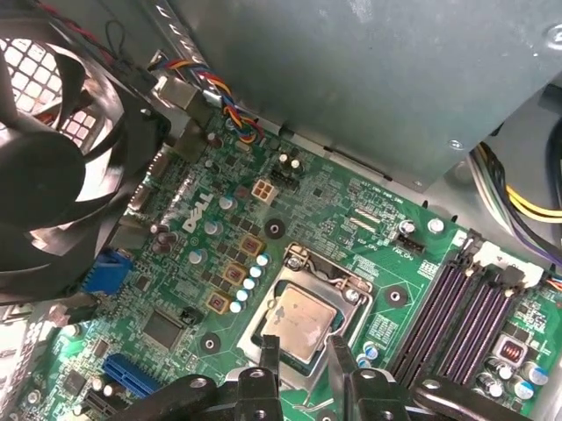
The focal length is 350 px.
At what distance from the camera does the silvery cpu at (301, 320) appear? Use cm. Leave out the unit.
17.8
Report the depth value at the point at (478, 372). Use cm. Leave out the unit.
16.6
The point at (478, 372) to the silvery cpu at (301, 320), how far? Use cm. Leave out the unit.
8.8
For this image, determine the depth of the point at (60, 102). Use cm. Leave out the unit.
13.3
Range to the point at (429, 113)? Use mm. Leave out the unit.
112
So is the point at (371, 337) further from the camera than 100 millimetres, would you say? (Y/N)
Y
